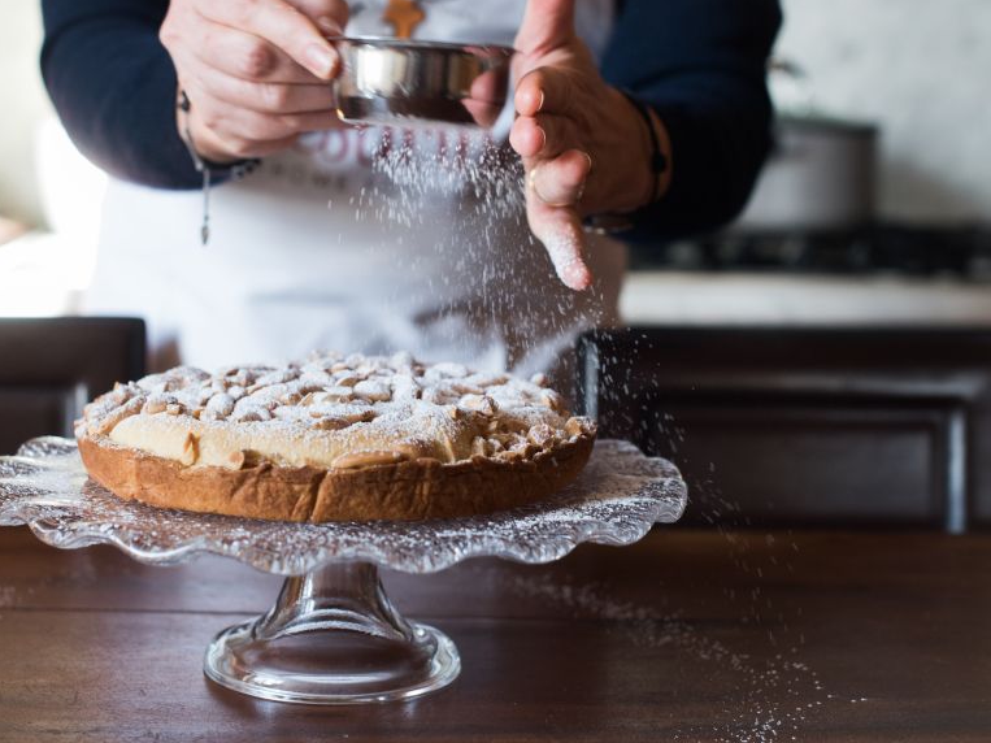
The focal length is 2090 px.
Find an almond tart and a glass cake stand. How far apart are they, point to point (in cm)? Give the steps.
Almond tart: at (333, 439), depth ~ 96.3 cm
Glass cake stand: at (333, 566), depth ~ 103.0 cm
Difference across the image ~ 6.6 cm
Depth difference = 103.0 - 96.3 = 6.7 cm
Distance = sqrt(difference across the image**2 + depth difference**2) = sqrt(6.6**2 + 6.7**2) = 9.4 cm
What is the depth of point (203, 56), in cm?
111.0
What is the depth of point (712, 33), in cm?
141.4
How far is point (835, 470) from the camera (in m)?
1.46
